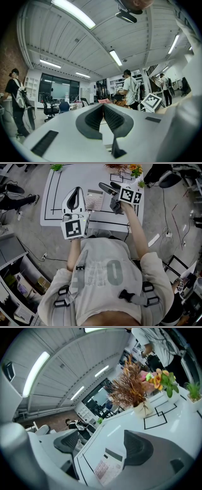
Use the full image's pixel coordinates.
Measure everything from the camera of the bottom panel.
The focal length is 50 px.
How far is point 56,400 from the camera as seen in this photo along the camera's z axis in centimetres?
212.6

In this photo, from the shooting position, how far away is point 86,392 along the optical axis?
4.220 metres

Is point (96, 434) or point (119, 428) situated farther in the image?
point (96, 434)

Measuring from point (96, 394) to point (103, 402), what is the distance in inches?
40.88

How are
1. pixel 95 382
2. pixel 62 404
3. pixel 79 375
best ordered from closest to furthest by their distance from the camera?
pixel 79 375
pixel 62 404
pixel 95 382

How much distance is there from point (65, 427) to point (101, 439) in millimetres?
2942

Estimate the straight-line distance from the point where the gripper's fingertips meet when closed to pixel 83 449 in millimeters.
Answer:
470

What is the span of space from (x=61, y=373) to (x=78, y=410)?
3406mm

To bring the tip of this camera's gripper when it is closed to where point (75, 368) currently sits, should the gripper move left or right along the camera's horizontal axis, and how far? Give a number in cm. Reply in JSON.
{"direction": "left", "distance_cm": 108.6}

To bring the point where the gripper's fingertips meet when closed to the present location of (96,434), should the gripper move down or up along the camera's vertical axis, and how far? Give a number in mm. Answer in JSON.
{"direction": "down", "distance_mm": 233}

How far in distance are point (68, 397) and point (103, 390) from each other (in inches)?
123.90

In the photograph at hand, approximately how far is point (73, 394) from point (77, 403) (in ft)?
4.252

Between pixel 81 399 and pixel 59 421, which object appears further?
pixel 81 399

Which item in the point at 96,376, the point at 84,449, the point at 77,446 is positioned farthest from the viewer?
the point at 96,376

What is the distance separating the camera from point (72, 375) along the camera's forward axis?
1801mm

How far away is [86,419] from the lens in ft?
13.795

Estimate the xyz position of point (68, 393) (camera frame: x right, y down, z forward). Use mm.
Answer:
(-1943, -807, 2457)

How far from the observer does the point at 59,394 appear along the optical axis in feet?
6.612

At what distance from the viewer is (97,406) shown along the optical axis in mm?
4511

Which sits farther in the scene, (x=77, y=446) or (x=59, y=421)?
(x=59, y=421)

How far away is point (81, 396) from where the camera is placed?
4.254 meters

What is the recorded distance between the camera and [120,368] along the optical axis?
3.868 m

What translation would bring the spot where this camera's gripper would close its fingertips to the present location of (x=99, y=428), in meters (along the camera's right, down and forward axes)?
(-0.010, 0.203, 0.440)

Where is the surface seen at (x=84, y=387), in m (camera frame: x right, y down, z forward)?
(-1.339, -1.531, 3.589)

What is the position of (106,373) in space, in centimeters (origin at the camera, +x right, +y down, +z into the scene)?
(58.6, -315.8, 398.8)

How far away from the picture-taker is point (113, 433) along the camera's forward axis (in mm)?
294

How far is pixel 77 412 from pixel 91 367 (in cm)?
378.1
